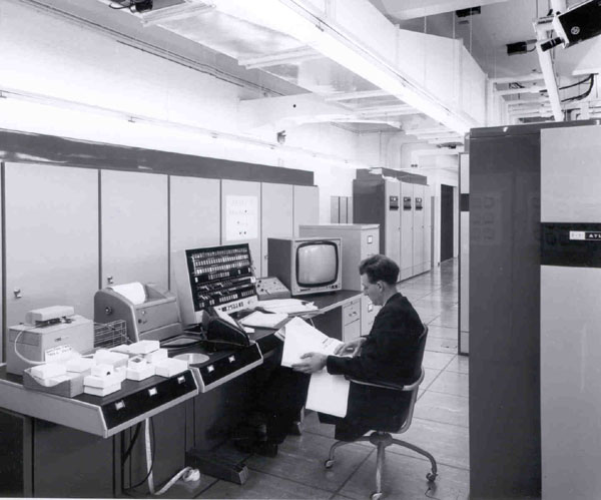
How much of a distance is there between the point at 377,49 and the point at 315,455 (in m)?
2.59

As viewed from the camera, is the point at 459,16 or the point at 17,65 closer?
the point at 17,65

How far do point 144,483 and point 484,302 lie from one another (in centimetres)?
189

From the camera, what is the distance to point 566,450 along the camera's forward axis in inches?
82.5

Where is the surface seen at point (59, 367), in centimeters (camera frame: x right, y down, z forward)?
(-89, 43, 192)

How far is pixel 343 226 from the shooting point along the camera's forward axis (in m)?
4.41

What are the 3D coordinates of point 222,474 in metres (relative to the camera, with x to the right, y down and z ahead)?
(-0.41, 1.19, 2.76)

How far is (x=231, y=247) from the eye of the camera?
3135 mm

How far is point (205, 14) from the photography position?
3.02m

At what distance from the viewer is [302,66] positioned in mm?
4012

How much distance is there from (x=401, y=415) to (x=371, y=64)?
2110 millimetres

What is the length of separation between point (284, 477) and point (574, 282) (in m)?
1.77

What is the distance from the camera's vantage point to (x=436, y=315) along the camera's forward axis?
23.6 feet

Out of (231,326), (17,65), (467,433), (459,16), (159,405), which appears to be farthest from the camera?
(459,16)

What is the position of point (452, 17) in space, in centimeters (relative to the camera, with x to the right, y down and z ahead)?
(161, -247, 551)

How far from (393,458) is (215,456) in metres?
1.03

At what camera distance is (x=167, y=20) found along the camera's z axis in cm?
290

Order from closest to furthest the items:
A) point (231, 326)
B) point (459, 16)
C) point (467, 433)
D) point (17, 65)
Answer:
1. point (231, 326)
2. point (467, 433)
3. point (17, 65)
4. point (459, 16)

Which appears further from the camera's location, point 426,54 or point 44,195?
point 426,54

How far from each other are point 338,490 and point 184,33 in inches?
112

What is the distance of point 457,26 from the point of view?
5746 mm

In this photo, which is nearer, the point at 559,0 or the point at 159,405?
the point at 159,405

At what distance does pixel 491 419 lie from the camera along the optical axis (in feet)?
7.68
